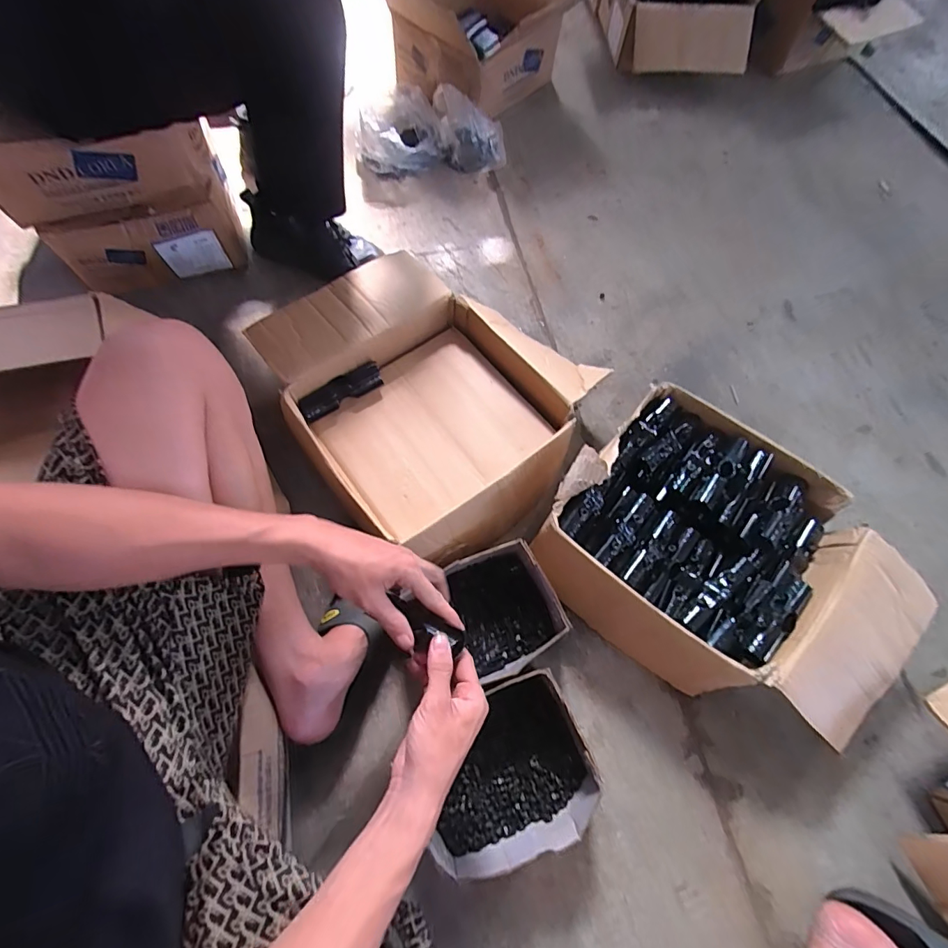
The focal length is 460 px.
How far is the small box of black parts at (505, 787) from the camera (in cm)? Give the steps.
Edge pixels: (545, 670), (467, 880)
Physical size ≈ 27.5 cm
Size in pixels = √((545 - 467)² + (880 - 670)²) = 224 px
Depth = focal length · physical size / size in pixels = 460 · 27.5 / 224 = 56.5 cm
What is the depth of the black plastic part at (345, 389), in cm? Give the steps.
Edge pixels: (300, 412), (380, 369)
Physical size ≈ 13.9 cm
Size in pixels = √((380 - 300)² + (412 - 369)²) = 91 px
Depth = focal length · physical size / size in pixels = 460 · 13.9 / 91 = 70.3 cm
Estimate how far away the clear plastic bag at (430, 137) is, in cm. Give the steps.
Edge pixels: (357, 137), (501, 128)
Physical size ≈ 33.0 cm
Size in pixels = √((501 - 357)² + (137 - 128)²) = 144 px
Depth = focal length · physical size / size in pixels = 460 · 33.0 / 144 = 105.4 cm
